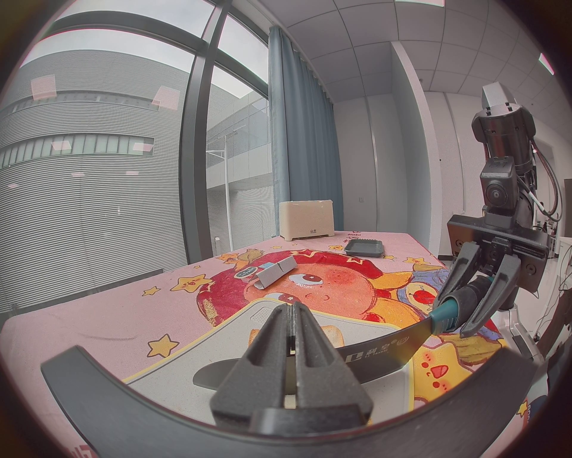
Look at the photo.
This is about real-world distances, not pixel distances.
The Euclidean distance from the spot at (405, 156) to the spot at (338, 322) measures 3016 mm.
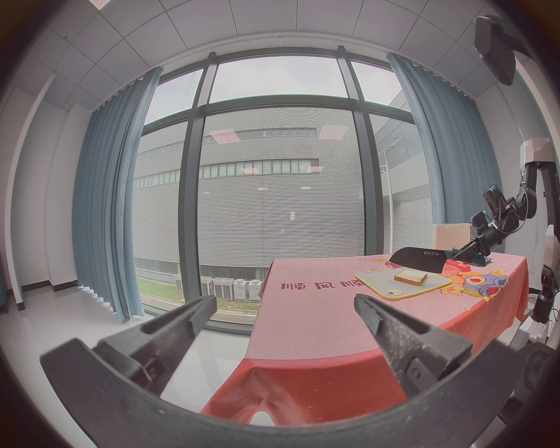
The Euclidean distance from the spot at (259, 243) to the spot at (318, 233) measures 462 mm.
